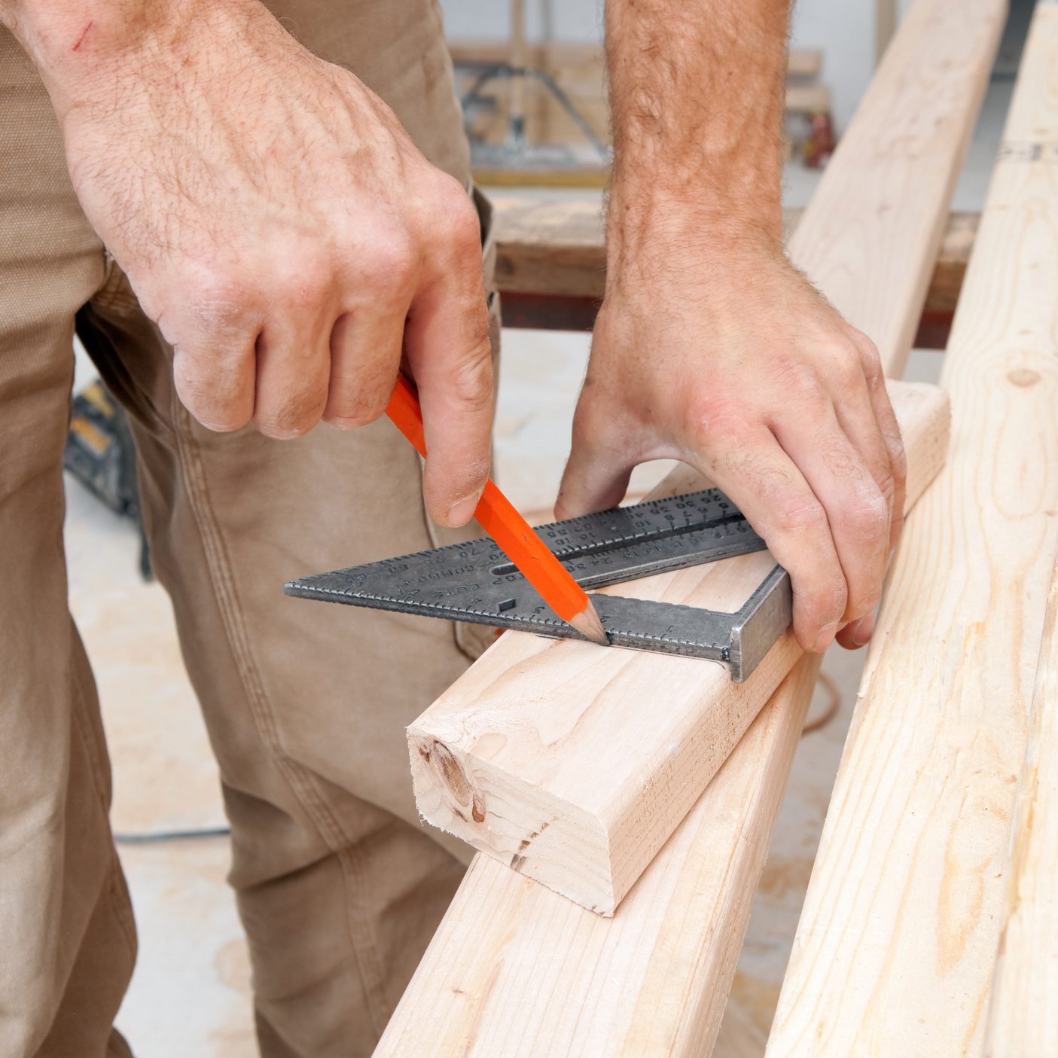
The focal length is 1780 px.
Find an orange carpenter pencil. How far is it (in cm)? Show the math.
Location: (509, 532)
Edges: (392, 396), (606, 643)
Span in the image = √((606 − 392)² + (643 − 396)²) = 327 px
True span ≈ 12.6 cm
Distance from the camera = focal length × true span / span in the image = 1780 × 12.6 / 327 = 68.6 cm
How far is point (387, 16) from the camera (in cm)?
85.8
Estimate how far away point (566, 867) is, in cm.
63.8
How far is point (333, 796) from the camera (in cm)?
98.1
